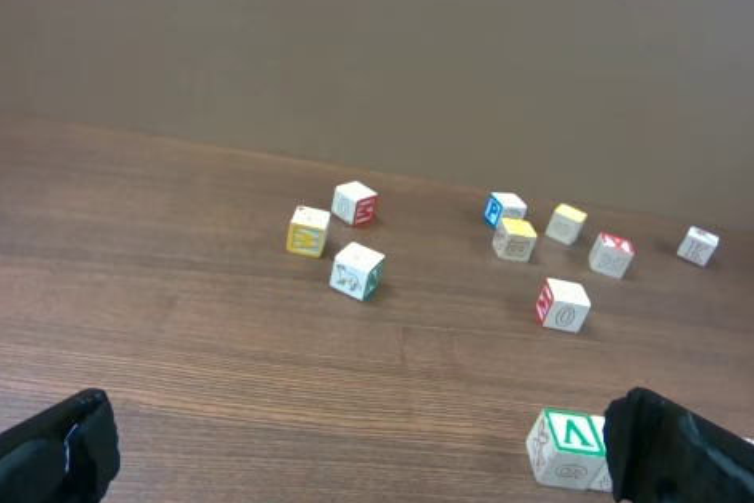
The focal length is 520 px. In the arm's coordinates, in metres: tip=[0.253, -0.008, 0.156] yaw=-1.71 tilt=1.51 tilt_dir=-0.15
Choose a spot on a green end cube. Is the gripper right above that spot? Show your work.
Green end cube: pixel (564, 442)
Going straight down, the gripper lands: below the picture
Error right in the picture ≈ 0.134 m
Error up in the picture ≈ 0.123 m
Picture right, in the arm's axes = (cos(yaw), sin(yaw)) = (cos(-1.71), sin(-1.71)) = (-0.139, -0.990)
Picture up, in the arm's axes = (-sin(yaw), cos(yaw)) = (0.990, -0.139)
Move = error right × picture right + error up × picture up = 0.134 × (-0.139, -0.990) + 0.123 × (0.990, -0.139) = (0.103, -0.150) m
Goal = tip + move = (0.253, -0.008) + (0.103, -0.150) = (0.356, -0.158) m
Distance to move = √(0.103² + (-0.150)²) = 0.182 m
Lined up (within 0.02 m)? 0.182 ≥ 0.02, so no
